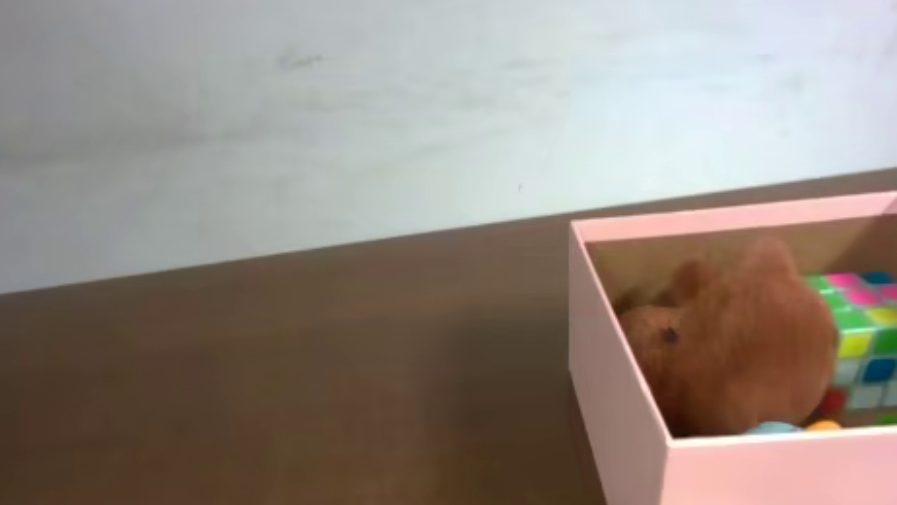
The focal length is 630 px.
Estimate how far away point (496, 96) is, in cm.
55.7
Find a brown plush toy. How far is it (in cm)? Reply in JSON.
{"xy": [732, 350], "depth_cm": 29.5}
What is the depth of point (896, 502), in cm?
21.4
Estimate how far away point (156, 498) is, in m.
0.345
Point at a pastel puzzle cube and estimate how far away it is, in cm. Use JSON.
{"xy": [894, 329], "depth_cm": 31.8}
